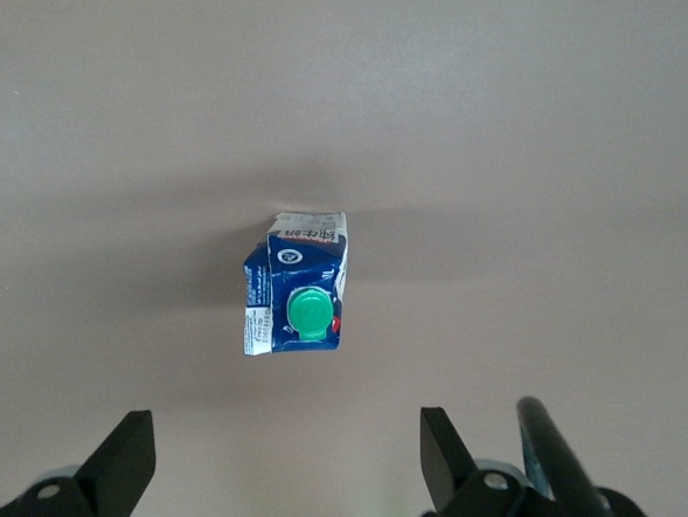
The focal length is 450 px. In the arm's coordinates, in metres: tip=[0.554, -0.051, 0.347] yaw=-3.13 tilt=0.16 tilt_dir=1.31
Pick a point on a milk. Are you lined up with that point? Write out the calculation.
Milk: pixel (298, 302)
Going straight down, the gripper lands at: (308, 277)
Offset right in the picture ≈ -0.007 m
Offset up in the picture ≈ -0.015 m
Picture right, in the arm's axes = (cos(yaw), sin(yaw)) = (cos(-3.13), sin(-3.13)) = (-1.000, -0.012)
Picture up, in the arm's axes = (-sin(yaw), cos(yaw)) = (0.012, -1.000)
Move = offset right · picture right + offset up · picture up = -0.007 · (-1.000, -0.012) + (-0.015) · (0.012, -1.000) = (0.007, 0.015) m
Goal = tip + move = (0.554, -0.051) + (0.007, 0.015) = (0.561, -0.036) m
Length of the move = √(0.007² + 0.015²) = 0.017 m
Lined up (within 0.02 m)? 0.017 < 0.02, so yes
